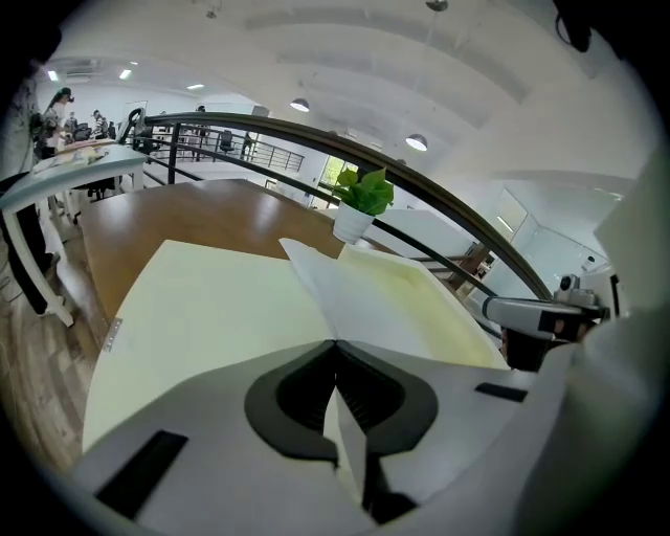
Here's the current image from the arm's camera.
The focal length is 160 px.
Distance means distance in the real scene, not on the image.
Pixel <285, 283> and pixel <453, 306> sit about 31.2 cm from each other.
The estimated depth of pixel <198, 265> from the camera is 17.5 cm.
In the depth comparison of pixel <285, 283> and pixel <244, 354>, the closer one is pixel <244, 354>.
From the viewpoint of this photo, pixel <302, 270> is 25.2 cm away.
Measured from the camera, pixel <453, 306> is 26.2 cm away.
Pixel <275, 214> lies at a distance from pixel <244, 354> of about 36.9 cm.
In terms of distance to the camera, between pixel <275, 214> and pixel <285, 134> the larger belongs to pixel <285, 134>.
